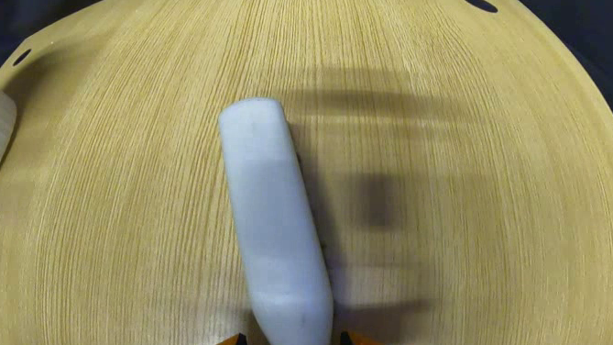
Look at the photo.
Operator: Where in the image do you see the tabletop, and how far from the camera (in centimeters)?
Robot: [136, 222], 16 centimetres
